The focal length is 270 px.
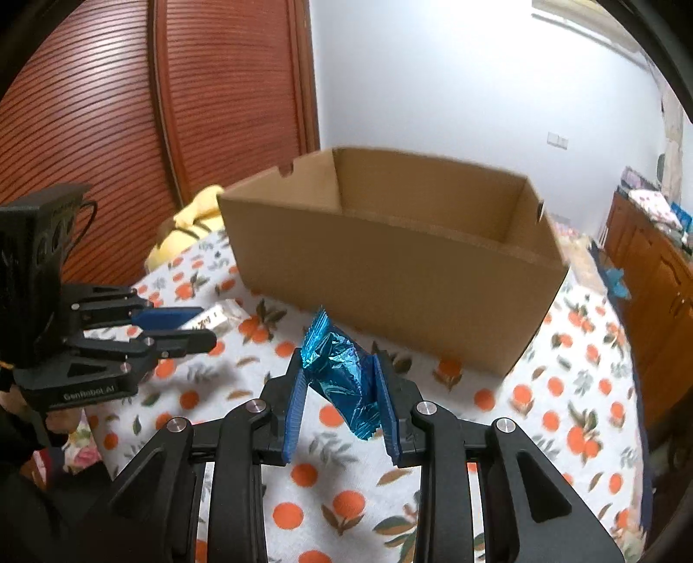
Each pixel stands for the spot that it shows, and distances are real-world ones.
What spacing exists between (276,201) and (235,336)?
171 mm

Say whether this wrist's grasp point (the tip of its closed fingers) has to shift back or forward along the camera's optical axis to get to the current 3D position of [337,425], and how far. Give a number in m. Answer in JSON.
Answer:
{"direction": "forward", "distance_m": 0.053}

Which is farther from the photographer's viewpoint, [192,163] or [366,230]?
[192,163]

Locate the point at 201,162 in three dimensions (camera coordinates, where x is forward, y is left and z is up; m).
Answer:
(0.758, 0.478, 0.432)

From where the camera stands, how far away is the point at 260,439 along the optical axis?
0.214 feet

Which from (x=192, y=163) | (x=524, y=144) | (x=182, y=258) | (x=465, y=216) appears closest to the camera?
(x=465, y=216)

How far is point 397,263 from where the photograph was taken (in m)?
0.18

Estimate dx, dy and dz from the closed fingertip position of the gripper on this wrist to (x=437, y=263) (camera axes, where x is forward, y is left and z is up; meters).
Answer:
(0.035, -0.062, 0.052)

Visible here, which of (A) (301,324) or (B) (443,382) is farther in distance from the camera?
(A) (301,324)

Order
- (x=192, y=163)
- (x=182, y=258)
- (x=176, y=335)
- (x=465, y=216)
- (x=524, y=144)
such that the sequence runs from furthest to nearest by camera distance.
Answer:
(x=524, y=144) → (x=192, y=163) → (x=182, y=258) → (x=465, y=216) → (x=176, y=335)

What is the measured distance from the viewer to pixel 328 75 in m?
1.71

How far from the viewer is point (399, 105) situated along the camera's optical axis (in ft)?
5.41

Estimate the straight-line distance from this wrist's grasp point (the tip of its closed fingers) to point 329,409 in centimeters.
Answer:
8.6

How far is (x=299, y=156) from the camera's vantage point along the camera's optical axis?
1214 mm

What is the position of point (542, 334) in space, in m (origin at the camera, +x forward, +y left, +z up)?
(0.226, -0.220, -0.051)

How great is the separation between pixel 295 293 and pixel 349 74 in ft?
7.22

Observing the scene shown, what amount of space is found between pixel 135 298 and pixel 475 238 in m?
0.41

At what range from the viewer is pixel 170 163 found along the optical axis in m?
0.66

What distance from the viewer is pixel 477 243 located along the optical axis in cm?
14.1

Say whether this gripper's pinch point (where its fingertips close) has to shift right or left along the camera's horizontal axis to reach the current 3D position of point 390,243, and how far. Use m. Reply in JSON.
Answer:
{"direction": "right", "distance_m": 0.032}

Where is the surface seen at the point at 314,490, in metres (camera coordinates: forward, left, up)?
(0.142, 0.017, -0.137)

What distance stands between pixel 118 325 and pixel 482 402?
0.29 m

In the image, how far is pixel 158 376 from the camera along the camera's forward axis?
21.4 cm

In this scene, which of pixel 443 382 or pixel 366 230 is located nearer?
pixel 366 230

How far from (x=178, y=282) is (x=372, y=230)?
1.005ft

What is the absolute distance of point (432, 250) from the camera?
0.16m

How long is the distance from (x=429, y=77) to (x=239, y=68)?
1410mm
